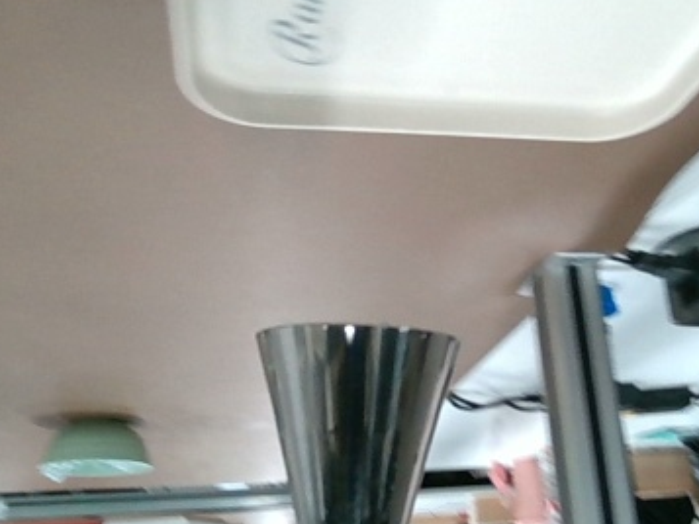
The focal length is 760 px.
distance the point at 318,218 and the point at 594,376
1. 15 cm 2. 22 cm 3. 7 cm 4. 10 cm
2. 22 cm
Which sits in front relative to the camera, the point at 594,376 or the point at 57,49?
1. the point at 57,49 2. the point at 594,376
1. the point at 57,49
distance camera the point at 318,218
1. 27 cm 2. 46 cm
2. 46 cm
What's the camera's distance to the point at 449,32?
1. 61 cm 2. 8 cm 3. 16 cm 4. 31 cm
4. 31 cm
